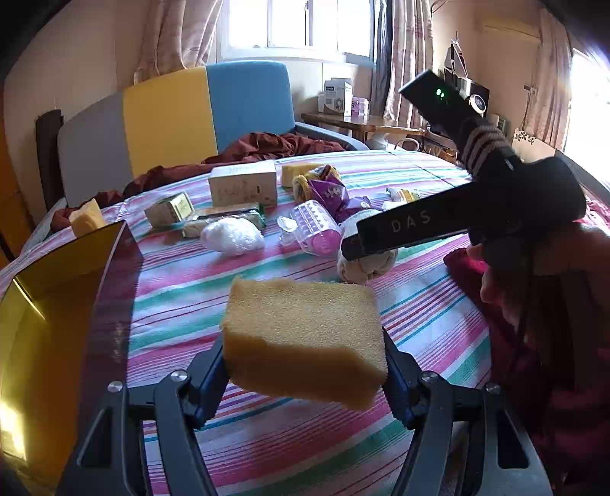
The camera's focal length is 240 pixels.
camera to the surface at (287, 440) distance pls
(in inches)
4.3 inches
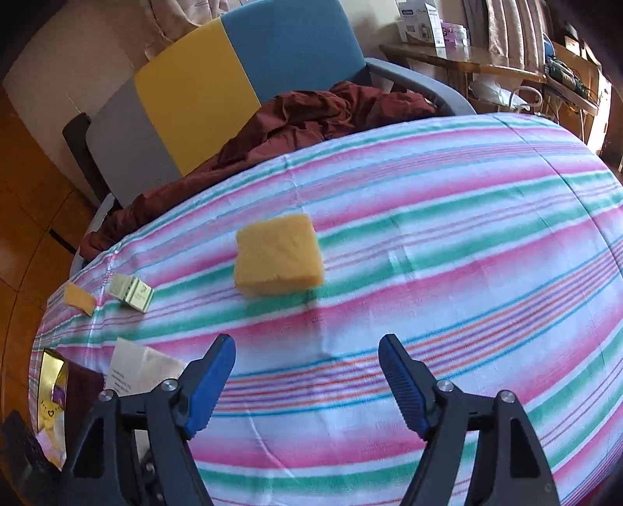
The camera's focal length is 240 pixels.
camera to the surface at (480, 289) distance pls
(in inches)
5.3 inches
